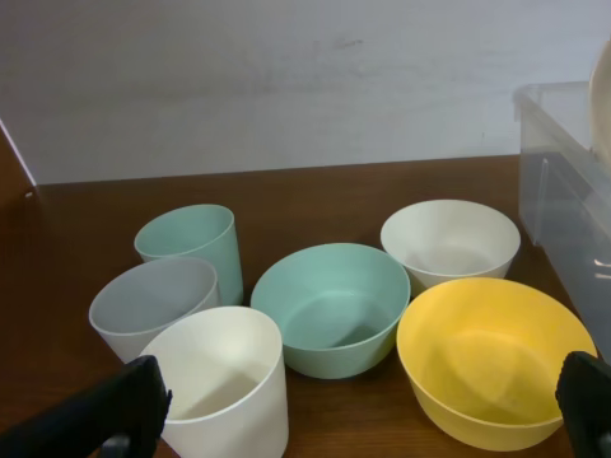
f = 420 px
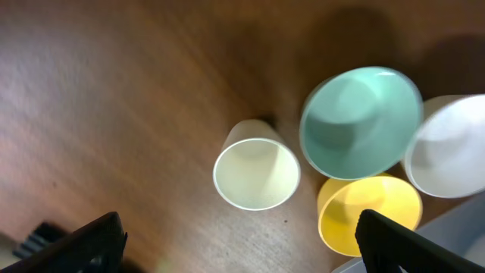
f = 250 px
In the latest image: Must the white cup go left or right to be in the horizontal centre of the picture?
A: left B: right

A

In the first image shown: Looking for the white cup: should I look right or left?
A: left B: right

A

